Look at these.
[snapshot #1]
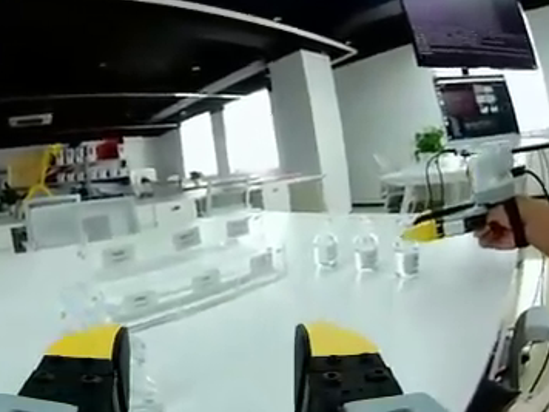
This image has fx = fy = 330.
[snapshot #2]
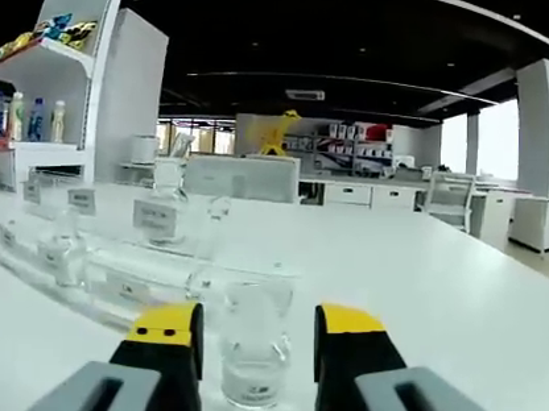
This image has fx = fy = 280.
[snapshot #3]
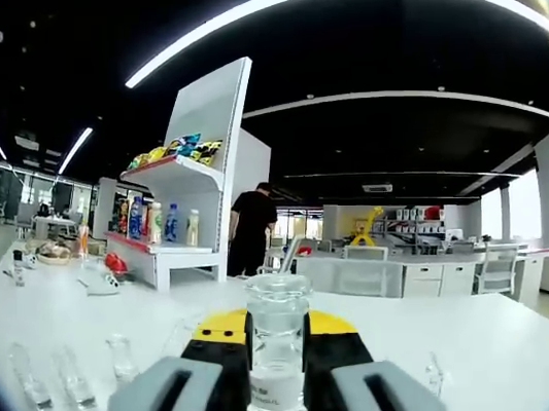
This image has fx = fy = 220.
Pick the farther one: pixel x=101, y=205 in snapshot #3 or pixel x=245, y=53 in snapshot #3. pixel x=101, y=205 in snapshot #3
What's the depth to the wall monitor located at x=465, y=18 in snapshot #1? 0.82 m or so.
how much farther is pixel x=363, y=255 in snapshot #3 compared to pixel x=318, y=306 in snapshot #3 I'd say 1.20 m.
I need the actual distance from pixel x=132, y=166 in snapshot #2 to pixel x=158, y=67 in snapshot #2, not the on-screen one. ~1.57 m
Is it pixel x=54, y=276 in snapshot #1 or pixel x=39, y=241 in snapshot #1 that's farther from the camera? Pixel x=39, y=241 in snapshot #1, by depth.
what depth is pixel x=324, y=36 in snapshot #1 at I'd estimate 4.27 m.
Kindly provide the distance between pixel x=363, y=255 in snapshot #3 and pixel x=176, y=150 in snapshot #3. 1.82 m
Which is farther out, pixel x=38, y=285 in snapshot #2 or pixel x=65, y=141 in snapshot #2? It's pixel x=65, y=141 in snapshot #2.
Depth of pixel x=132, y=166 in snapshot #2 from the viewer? I'd say 2.49 m.
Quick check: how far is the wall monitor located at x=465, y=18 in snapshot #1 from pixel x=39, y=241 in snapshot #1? Roughly 1.70 m in a straight line.
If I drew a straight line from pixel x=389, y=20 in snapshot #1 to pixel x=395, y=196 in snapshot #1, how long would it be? Looks like 2.97 m.
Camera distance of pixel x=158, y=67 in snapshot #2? 3.12 m.
